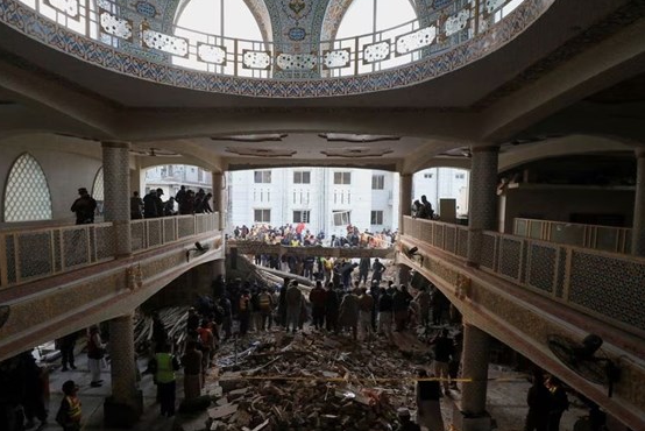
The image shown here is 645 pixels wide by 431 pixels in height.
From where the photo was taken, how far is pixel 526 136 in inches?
357

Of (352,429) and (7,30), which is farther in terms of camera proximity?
(352,429)

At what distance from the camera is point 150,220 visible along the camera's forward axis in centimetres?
881

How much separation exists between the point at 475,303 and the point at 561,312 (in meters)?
2.69

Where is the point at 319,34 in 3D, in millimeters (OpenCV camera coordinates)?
(-77, -3912, 8566)

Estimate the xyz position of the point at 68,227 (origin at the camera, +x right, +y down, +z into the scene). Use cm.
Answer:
(-409, 20, 610)

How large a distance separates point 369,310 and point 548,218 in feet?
27.5

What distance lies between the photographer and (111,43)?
21.5 feet

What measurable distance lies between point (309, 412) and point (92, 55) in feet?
23.1

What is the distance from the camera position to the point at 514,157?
1422cm

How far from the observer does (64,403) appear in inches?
241

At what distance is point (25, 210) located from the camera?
35.4ft

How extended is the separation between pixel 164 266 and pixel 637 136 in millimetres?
10961

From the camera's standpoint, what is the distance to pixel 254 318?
1240 centimetres

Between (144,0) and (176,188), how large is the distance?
2502 cm

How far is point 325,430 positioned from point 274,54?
7045 mm

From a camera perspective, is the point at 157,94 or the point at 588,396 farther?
the point at 157,94

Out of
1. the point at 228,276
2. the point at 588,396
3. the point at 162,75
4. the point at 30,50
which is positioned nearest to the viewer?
the point at 588,396

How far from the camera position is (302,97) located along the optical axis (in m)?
7.58

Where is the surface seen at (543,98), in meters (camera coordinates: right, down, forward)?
(3.21, -1.71, 6.00)

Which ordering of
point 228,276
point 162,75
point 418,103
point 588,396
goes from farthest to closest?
point 228,276 > point 418,103 > point 162,75 > point 588,396

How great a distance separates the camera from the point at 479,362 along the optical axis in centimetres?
784

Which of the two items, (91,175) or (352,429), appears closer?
(352,429)
